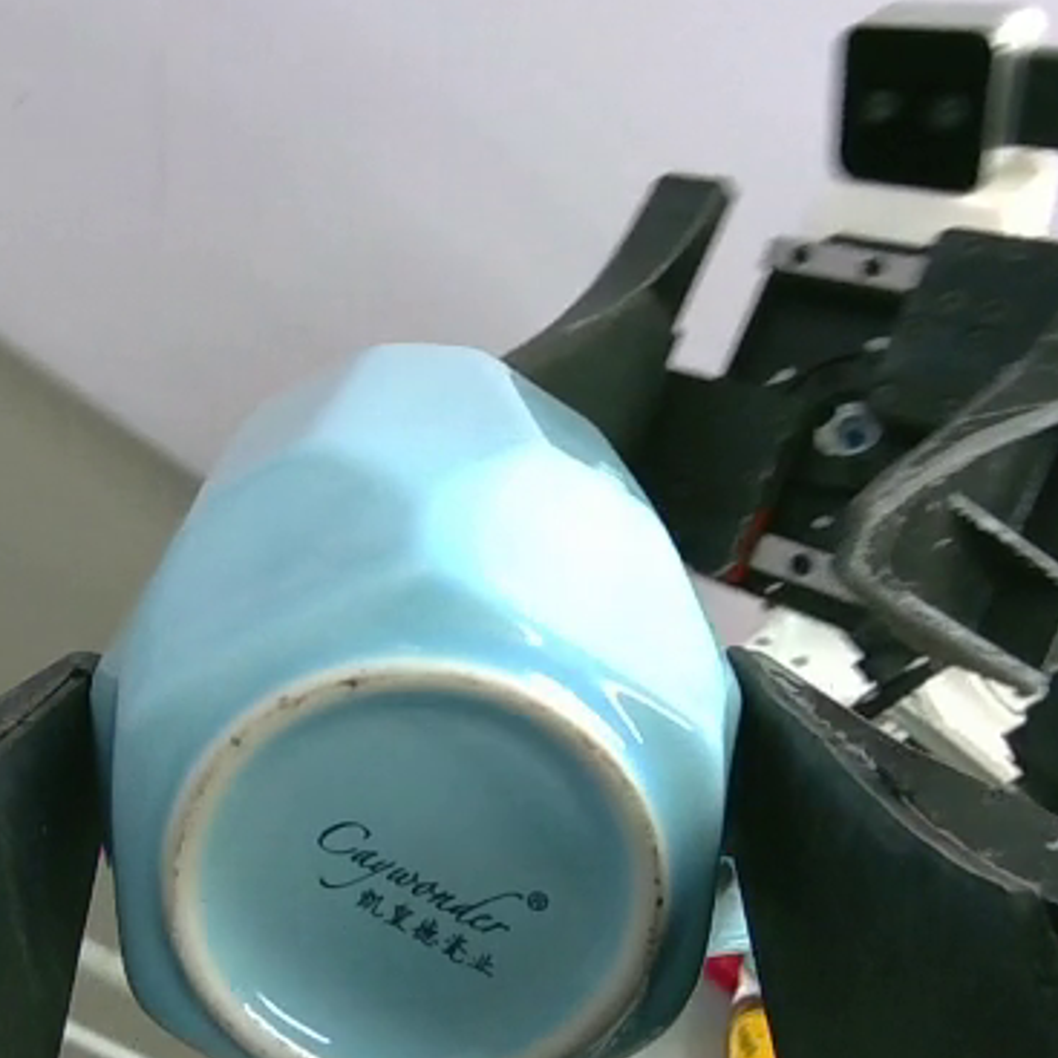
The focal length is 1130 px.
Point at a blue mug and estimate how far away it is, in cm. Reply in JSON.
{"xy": [413, 696], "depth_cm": 9.9}
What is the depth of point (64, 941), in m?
0.13
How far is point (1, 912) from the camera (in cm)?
10.7
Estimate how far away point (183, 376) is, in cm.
75.7
